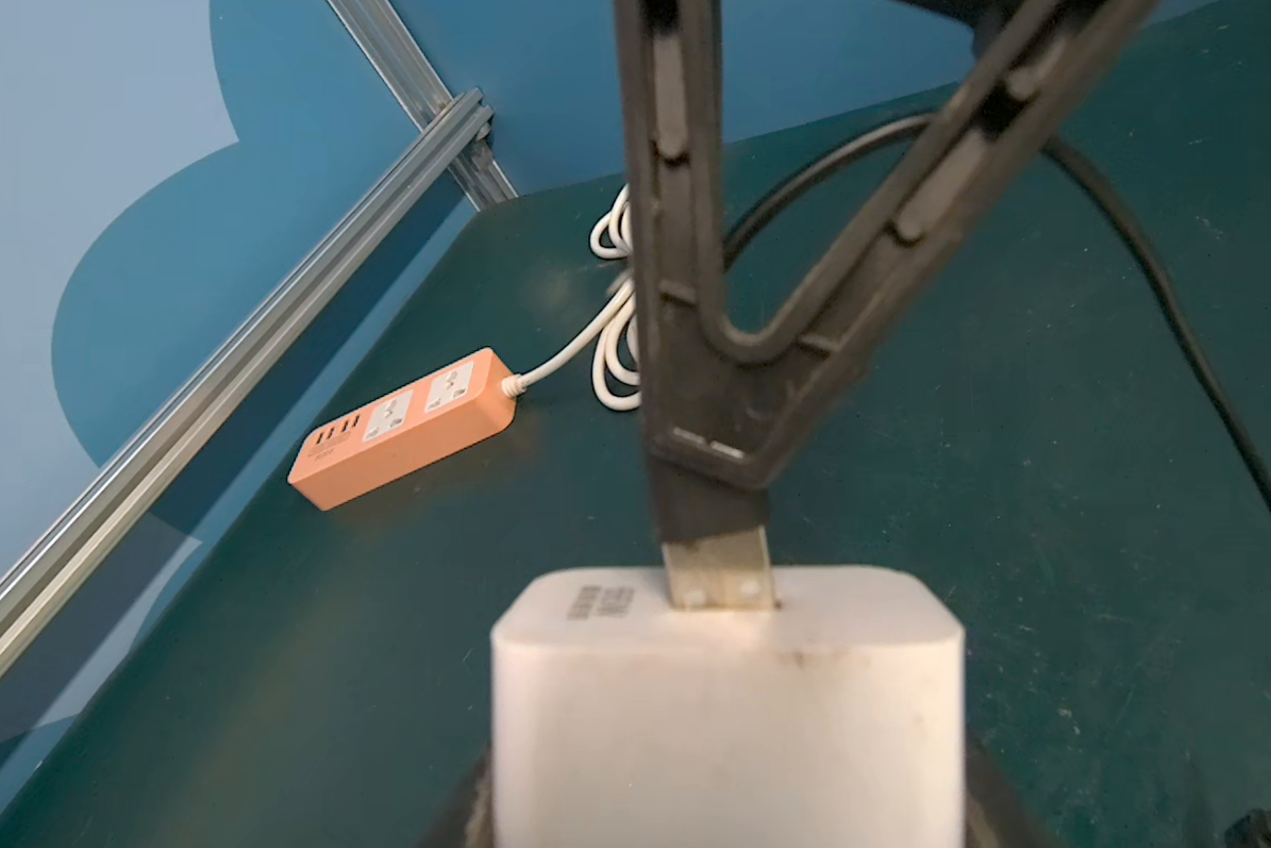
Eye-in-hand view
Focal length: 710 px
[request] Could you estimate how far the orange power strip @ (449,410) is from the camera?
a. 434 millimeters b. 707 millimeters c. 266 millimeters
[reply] a. 434 millimeters
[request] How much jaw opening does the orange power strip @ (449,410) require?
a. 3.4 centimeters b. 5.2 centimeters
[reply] b. 5.2 centimeters
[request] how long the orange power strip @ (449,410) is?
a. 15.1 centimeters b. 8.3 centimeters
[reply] a. 15.1 centimeters
